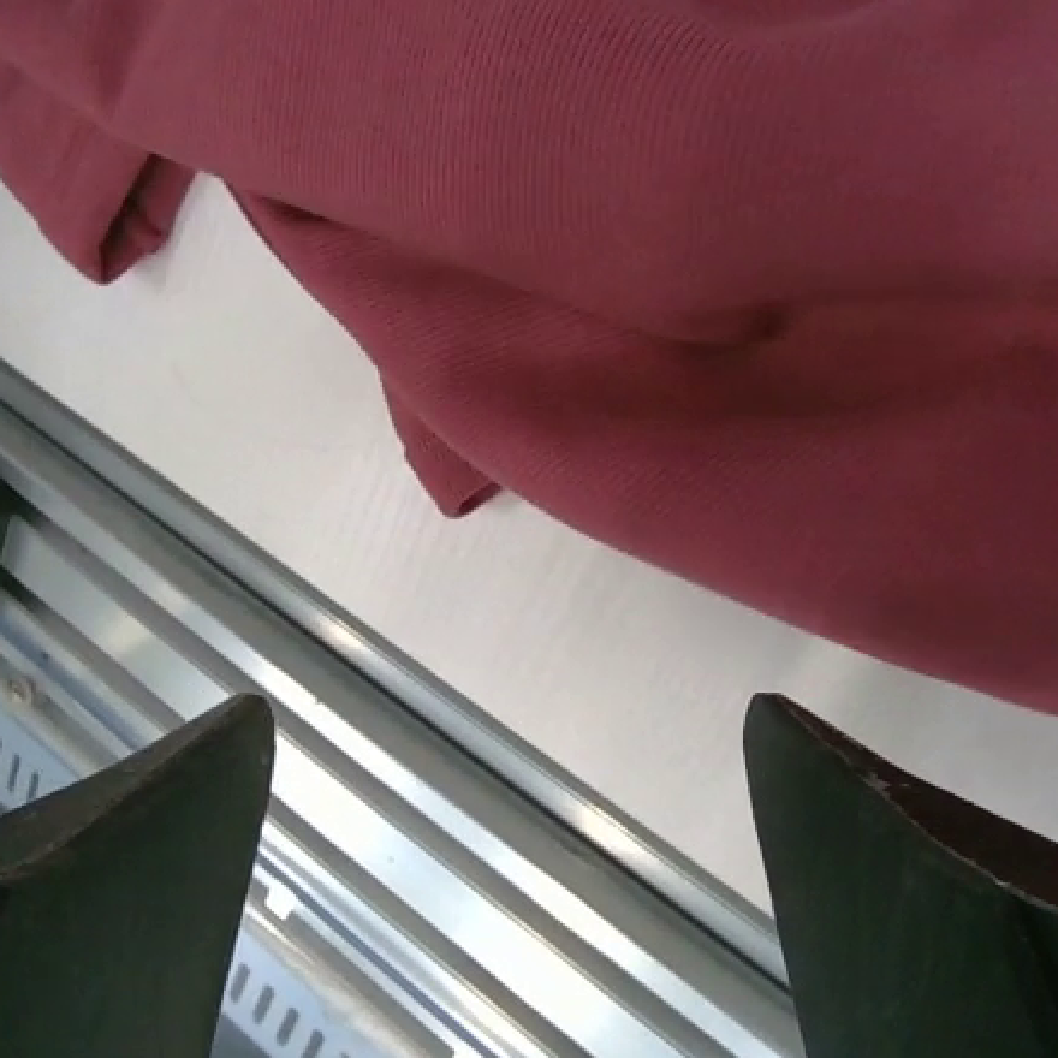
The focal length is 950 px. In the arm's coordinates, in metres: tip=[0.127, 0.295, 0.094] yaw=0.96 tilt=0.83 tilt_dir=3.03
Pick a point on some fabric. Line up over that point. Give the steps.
Fabric: pixel (881, 313)
Where the gripper would land: (675, 621)
Offset right in the picture ~ 0.046 m
Offset up in the picture ~ 0.065 m
Picture right, in the arm's axes = (cos(yaw), sin(yaw)) = (cos(0.96), sin(0.96)) = (0.574, 0.819)
Picture up, in the arm's axes = (-sin(yaw), cos(yaw)) = (-0.819, 0.574)
Move = offset right * picture right + offset up * picture up = 0.046 * (0.574, 0.819) + 0.065 * (-0.819, 0.574) = (-0.027, 0.075) m
Goal = tip + move = (0.127, 0.295) + (-0.027, 0.075) = (0.100, 0.370) m
Distance to move = sqrt((-0.027)**2 + 0.075**2) = 0.080 m
Lined up before the move (within 0.02 m)? 0.080 >= 0.02, so no
